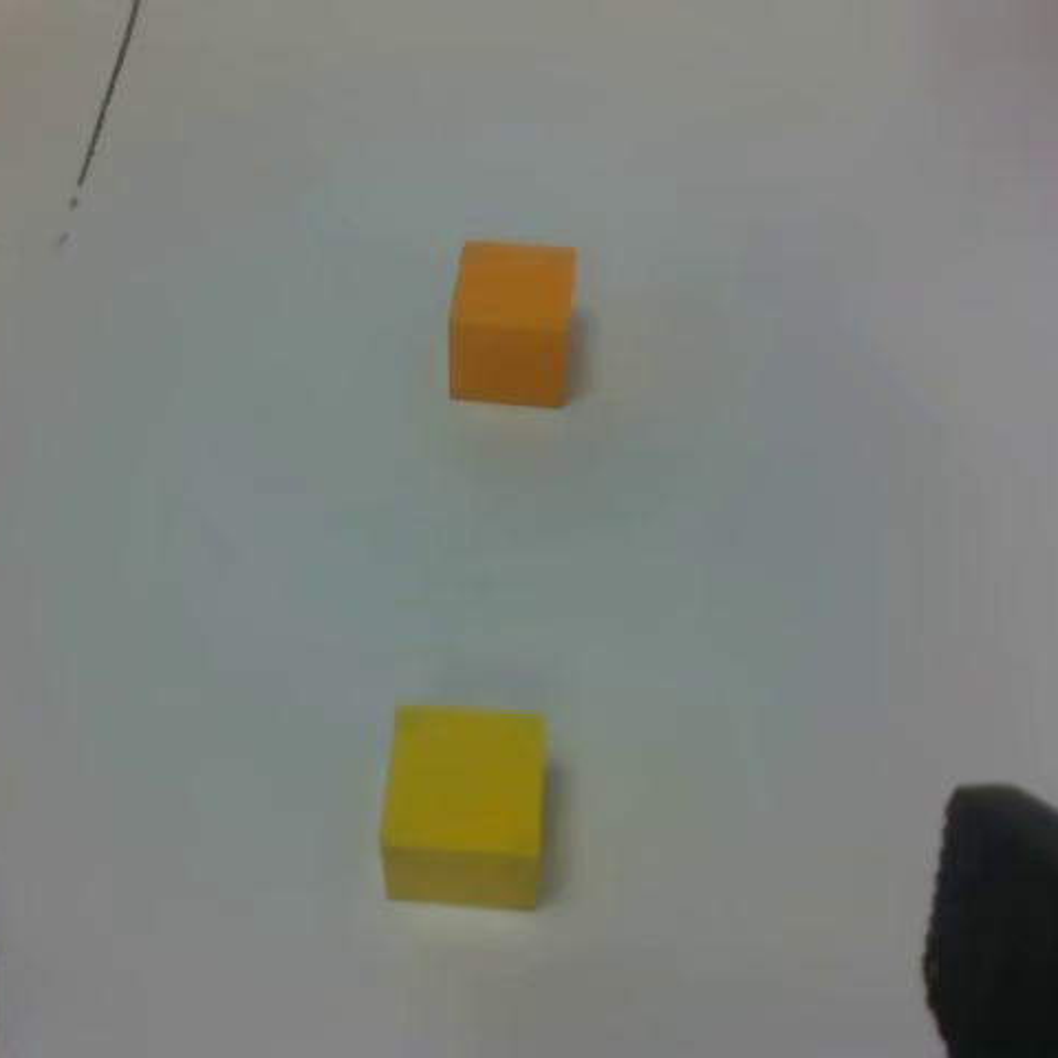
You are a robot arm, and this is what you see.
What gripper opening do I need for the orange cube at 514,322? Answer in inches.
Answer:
About 1.3 inches
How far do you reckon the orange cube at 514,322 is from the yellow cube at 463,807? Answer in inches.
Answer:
About 5.7 inches
